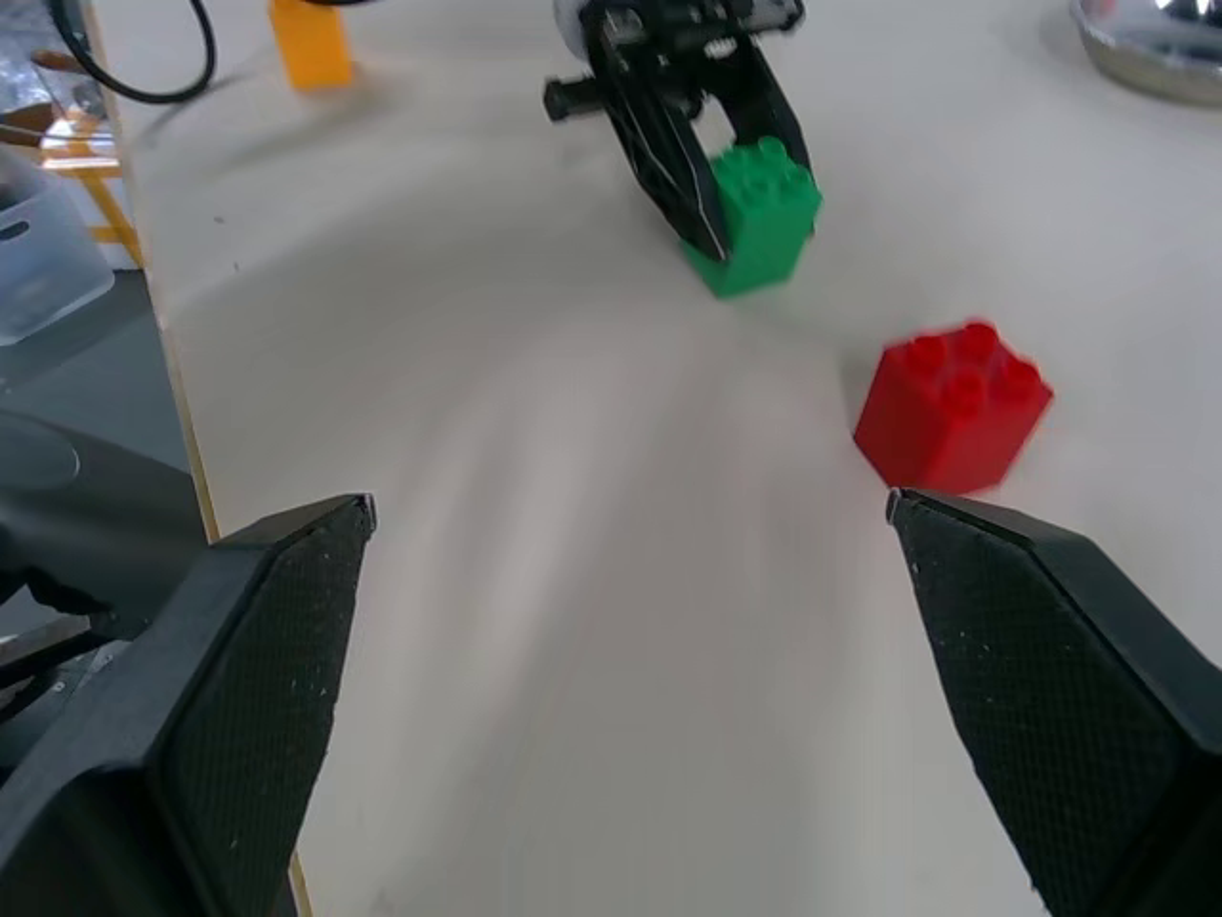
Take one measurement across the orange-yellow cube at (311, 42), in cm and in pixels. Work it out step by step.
Real size ~ 3.2 cm
Edges: (280, 52), (344, 33)
Apparent size = sqrt((344 - 280)**2 + (52 - 33)**2) = 67 px
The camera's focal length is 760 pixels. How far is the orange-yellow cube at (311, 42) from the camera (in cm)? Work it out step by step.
Depth = focal length * real size / apparent size = 760 * 3.2 / 67 = 36.3 cm
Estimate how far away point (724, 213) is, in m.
0.250
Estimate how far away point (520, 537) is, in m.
0.205
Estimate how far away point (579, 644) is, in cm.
18.5
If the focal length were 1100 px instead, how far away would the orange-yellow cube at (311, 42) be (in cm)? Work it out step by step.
Depth = focal length * real size / apparent size = 1100 * 3.2 / 67 = 52.5 cm
